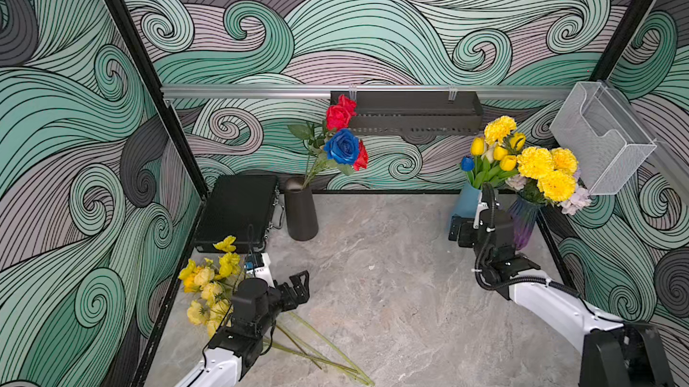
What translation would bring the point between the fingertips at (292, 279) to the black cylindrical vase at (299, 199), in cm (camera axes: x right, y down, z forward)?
-0.1, -20.8, 12.4
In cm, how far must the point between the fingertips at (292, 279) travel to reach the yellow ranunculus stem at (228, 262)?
22.5
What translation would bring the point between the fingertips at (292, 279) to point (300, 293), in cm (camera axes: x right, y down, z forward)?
3.3, 1.6, -9.2
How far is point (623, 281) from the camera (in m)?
0.877
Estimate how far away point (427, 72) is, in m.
0.950
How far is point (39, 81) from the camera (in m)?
0.618
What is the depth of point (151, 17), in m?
0.844
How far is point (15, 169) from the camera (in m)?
0.580
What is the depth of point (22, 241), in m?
0.592
